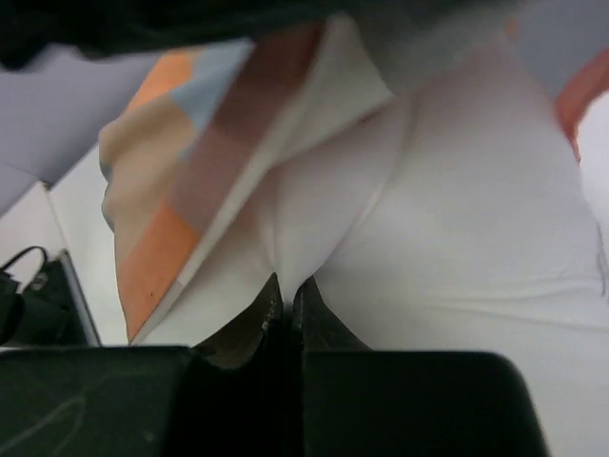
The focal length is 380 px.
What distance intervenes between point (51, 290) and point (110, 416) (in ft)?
1.896

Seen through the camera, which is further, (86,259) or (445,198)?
(86,259)

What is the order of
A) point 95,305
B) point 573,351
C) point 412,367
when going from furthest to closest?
point 95,305 > point 573,351 > point 412,367

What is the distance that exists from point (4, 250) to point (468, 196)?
0.700 meters

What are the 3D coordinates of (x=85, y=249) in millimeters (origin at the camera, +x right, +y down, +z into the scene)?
(-316, 27, 532)

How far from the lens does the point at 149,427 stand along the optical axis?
3.0cm

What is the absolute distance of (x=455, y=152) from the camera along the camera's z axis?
287mm

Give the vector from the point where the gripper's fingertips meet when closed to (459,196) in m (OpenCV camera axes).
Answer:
(0.120, -0.045, 0.133)

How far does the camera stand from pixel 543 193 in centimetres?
28.1

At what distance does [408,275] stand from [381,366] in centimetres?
25.9

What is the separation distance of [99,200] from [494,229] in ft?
1.766

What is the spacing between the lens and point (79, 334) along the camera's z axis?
46.9cm

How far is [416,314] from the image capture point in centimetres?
28.3

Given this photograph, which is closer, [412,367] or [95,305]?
[412,367]

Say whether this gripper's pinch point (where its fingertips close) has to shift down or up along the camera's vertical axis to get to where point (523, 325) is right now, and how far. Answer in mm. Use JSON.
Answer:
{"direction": "down", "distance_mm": 48}

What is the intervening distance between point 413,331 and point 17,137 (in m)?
0.649

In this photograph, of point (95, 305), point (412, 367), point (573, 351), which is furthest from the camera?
point (95, 305)

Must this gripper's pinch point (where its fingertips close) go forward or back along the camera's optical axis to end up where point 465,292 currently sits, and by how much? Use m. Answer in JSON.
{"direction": "forward", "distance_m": 0.127}

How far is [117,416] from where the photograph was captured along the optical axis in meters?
0.031

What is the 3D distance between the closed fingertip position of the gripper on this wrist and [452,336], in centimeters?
17.9

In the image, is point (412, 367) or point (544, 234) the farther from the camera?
point (544, 234)

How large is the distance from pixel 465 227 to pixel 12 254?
666mm

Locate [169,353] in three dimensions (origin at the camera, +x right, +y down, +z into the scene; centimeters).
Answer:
(-1.2, 1.1, 3.4)

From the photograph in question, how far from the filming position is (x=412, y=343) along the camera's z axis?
0.920 feet

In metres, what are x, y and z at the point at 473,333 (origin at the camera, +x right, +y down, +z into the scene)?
(0.122, 0.075, 0.273)

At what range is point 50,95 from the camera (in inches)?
22.39

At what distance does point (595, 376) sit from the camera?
247 millimetres
